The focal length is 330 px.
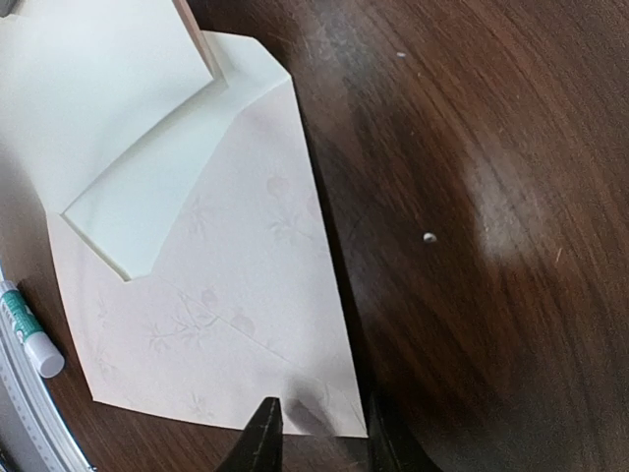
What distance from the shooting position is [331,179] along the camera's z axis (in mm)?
94

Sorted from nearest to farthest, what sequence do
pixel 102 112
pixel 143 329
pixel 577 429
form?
1. pixel 577 429
2. pixel 102 112
3. pixel 143 329

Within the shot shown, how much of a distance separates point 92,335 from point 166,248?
80 millimetres

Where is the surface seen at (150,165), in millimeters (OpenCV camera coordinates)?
(-64, -26, 114)

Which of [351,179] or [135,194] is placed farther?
[135,194]

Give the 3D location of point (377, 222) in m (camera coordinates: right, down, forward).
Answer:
(0.016, -0.003, 0.090)

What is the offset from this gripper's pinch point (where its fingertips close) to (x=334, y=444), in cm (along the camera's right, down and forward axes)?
(0.4, 1.8, 0.7)

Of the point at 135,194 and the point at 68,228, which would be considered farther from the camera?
the point at 68,228

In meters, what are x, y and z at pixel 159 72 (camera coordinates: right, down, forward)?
(-0.053, -0.054, 0.094)

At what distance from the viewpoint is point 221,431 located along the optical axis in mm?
115

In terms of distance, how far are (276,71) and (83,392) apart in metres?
0.20

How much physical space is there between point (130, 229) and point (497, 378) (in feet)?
0.47

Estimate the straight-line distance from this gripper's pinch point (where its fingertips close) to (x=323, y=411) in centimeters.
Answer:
0.8

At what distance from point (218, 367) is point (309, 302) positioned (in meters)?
0.05

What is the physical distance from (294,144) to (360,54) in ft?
0.11

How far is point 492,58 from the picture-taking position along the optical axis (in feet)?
0.25

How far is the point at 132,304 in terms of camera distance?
0.13 metres

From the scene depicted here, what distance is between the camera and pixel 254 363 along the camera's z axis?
0.348ft

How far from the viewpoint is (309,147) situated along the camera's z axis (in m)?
0.10

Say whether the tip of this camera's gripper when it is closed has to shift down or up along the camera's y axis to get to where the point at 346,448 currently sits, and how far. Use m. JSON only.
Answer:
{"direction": "down", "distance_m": 0.019}

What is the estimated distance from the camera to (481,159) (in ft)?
0.26

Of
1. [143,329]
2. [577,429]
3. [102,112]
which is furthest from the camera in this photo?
[143,329]

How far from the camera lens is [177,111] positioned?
0.355ft

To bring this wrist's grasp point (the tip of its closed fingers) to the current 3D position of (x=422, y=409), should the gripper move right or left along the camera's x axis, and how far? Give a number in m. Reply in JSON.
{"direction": "right", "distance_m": 0.030}

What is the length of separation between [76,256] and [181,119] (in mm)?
96

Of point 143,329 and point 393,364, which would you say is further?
point 143,329

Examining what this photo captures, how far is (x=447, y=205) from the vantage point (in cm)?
8.4
